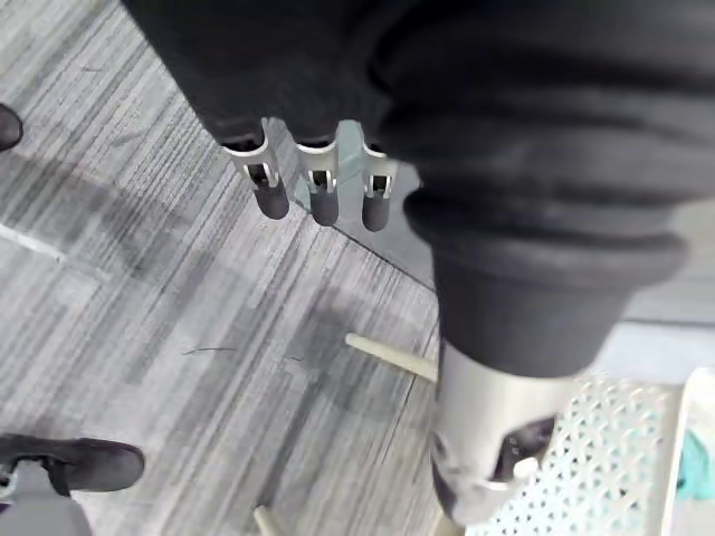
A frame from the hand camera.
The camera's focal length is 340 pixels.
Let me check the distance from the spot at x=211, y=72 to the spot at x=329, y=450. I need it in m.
0.735 meters
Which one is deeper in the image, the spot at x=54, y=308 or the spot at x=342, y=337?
the spot at x=342, y=337
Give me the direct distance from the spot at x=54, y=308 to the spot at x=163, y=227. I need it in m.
0.182 meters
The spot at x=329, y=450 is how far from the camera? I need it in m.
0.692 meters
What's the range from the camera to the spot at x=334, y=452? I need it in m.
0.700 meters
